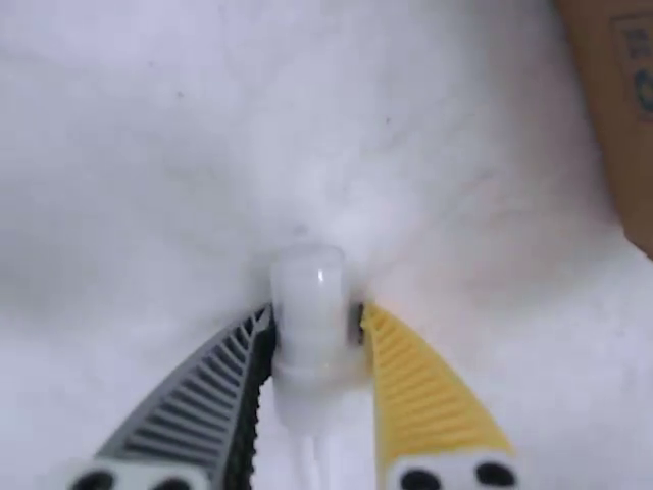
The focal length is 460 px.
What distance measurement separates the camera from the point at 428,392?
0.097 metres

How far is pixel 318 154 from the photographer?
0.114 m

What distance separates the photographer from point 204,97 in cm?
10.9

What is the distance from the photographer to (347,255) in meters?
0.123

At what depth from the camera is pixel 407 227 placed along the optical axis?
12.2cm

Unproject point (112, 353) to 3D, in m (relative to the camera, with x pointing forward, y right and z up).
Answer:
(0.130, -0.060, -0.030)

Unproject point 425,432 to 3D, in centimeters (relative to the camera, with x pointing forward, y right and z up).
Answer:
(8.7, 1.9, -3.5)

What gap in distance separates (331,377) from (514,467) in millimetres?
49

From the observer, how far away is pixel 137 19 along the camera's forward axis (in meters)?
0.102

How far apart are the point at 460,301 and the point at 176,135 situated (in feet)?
0.286

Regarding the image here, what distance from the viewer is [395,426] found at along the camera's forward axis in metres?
0.089

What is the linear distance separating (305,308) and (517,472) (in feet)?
0.182

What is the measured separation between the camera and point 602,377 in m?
0.140

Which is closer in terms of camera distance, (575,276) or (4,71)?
(4,71)

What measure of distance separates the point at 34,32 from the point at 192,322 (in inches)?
3.07

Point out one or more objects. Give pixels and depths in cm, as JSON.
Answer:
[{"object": "cardboard box", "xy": [613, 112], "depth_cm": 10.2}]
